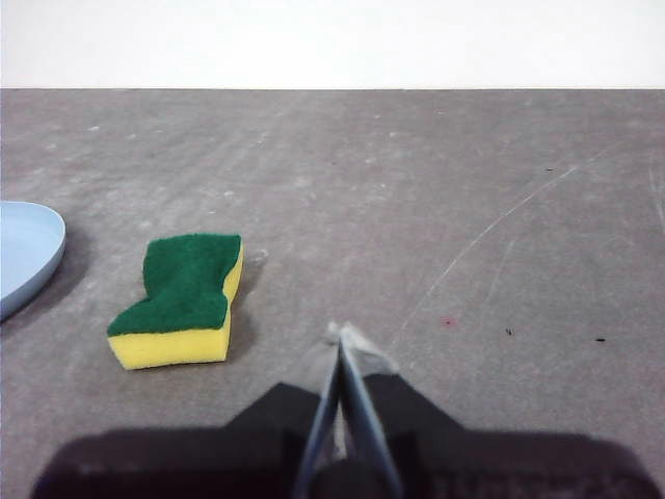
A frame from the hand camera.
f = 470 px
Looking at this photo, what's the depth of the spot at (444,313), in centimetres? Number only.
31.4
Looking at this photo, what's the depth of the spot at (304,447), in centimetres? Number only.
7.7
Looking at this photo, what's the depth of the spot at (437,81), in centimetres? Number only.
73.6
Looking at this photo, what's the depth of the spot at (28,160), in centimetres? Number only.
58.2
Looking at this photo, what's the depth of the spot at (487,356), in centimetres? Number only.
28.2
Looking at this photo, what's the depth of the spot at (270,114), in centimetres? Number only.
68.2
